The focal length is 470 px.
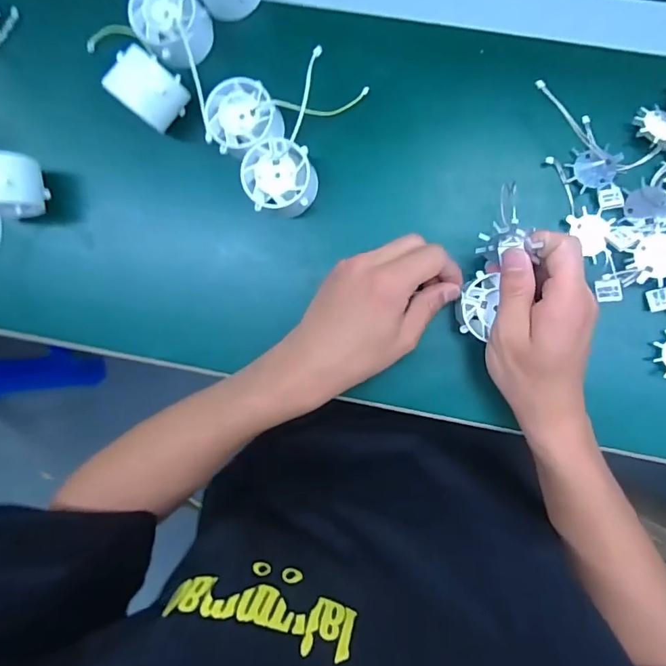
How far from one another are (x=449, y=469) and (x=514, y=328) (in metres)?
0.16

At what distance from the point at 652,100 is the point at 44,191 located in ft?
1.54

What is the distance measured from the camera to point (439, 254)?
30.7cm

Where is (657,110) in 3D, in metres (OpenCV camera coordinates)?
(0.241, -0.165, 0.327)

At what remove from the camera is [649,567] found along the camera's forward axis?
324mm

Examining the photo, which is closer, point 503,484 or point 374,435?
point 503,484

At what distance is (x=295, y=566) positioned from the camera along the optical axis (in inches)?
10.80

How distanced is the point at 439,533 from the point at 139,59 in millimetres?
387

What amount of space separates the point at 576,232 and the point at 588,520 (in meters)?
0.20

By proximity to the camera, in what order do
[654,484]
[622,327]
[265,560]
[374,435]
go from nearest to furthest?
[265,560] → [622,327] → [374,435] → [654,484]

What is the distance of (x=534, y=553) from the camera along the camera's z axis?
12.43 inches

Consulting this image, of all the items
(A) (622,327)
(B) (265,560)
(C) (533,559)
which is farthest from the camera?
(A) (622,327)

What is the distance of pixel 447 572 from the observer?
0.937 ft

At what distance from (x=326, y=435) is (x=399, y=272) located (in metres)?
0.21

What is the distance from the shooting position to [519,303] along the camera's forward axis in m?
0.29

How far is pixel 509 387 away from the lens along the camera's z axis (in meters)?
0.31

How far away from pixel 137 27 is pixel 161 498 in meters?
0.34

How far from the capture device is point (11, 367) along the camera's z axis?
3.539 feet

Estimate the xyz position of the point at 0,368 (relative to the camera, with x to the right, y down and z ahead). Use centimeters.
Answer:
(-70.7, 7.2, 106.0)

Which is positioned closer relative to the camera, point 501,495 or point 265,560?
point 265,560

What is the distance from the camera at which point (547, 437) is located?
30.7cm

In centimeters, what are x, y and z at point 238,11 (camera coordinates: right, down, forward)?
(-7.3, -25.2, 35.9)

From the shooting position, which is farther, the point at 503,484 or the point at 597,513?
the point at 503,484
